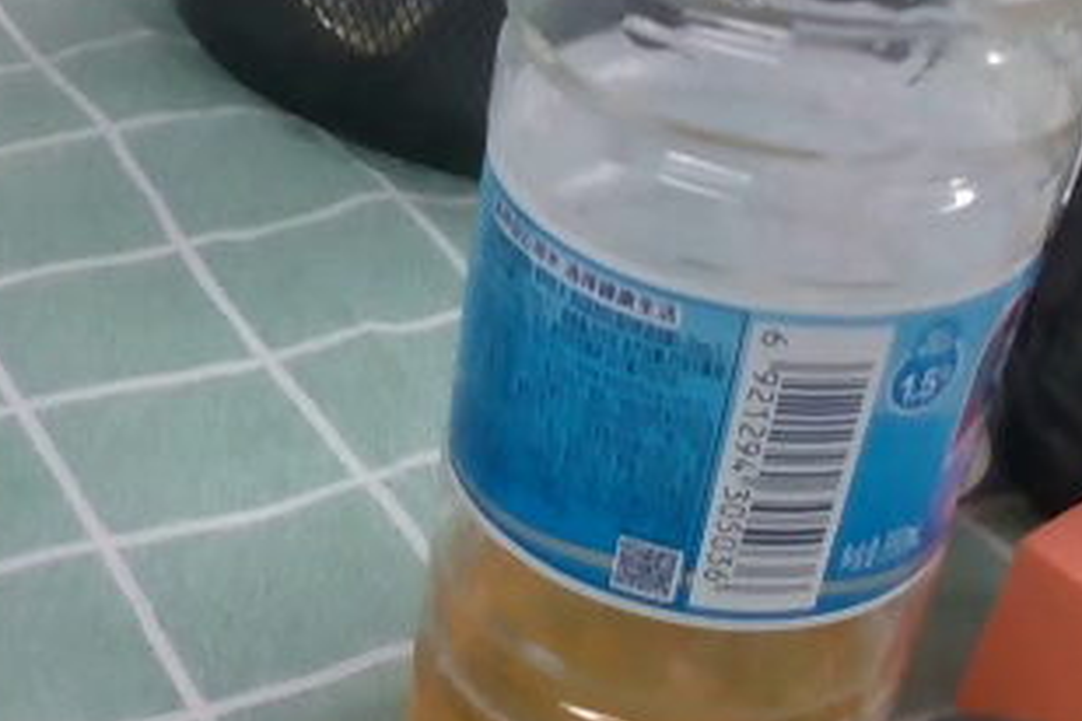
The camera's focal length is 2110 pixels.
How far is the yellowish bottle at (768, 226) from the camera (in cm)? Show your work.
Actual size ≈ 6.0 cm
Edge pixels: (480, 178), (1036, 271)
Size in the image = √((1036 - 480)² + (271 - 178)²) = 564 px
Depth = focal length × actual size / size in the image = 2110 × 6.0 / 564 = 22.4 cm
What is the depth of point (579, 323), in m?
0.227
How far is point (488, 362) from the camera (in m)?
0.243
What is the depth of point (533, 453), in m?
0.240
